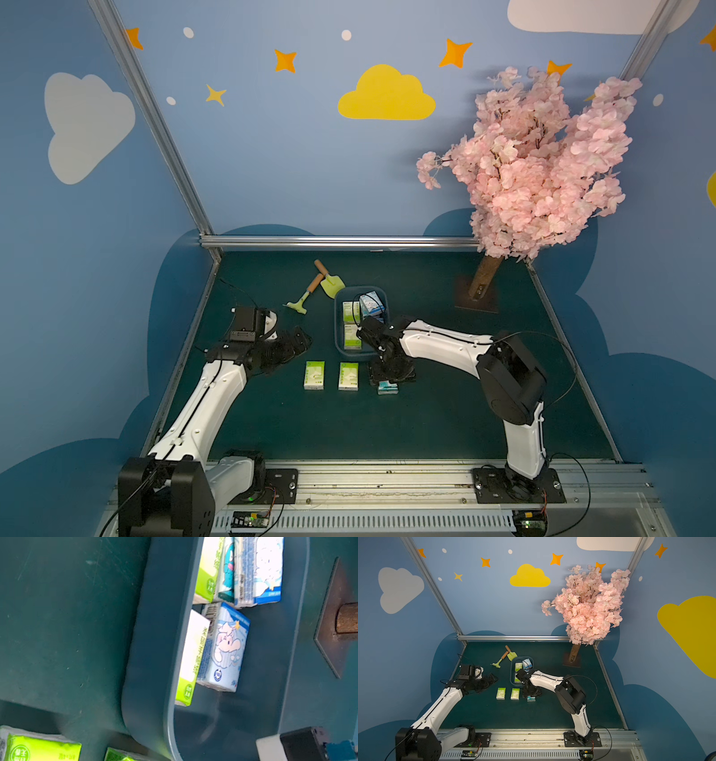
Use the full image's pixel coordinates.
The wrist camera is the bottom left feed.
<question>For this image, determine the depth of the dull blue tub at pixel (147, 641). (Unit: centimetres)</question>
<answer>I'd estimate 22.2 cm.</answer>
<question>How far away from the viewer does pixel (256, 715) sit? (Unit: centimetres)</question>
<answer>It's 32.0 cm away.</answer>
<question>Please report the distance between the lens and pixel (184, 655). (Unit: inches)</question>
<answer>10.1 in.</answer>
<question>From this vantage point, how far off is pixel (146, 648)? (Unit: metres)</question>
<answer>Close to 0.223 m.</answer>
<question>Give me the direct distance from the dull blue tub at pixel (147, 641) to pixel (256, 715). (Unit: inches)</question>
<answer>About 5.9 in, straight-line.</answer>
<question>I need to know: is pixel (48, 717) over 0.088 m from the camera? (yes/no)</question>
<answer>yes</answer>
